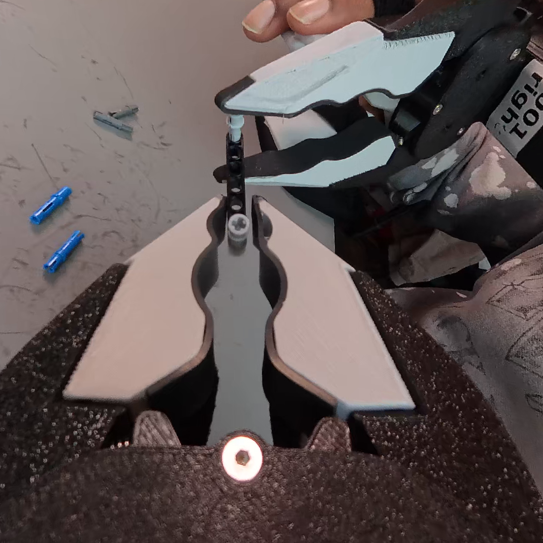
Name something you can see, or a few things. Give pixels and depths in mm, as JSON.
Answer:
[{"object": "black beam", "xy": [234, 176], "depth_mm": 138}, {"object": "light grey pin", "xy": [238, 224], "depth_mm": 132}, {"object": "scuffed grey table", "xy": [51, 48], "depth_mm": 176}]

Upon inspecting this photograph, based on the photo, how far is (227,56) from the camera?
0.340 metres

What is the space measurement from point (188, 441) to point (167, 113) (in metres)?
0.211

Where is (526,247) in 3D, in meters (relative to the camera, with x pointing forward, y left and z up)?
(0.330, -0.225, 0.025)

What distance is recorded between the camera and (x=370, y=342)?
79 millimetres

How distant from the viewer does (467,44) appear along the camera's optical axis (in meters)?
0.148

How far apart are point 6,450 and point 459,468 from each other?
0.073 metres

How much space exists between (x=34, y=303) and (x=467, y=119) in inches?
9.23

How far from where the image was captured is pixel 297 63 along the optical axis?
0.119 m

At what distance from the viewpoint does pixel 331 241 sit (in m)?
0.376

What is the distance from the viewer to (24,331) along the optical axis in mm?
130

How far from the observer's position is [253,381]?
21.8 cm

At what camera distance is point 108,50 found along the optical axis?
21.0cm

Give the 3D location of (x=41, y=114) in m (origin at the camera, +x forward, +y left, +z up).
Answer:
(0.160, 0.120, 0.082)
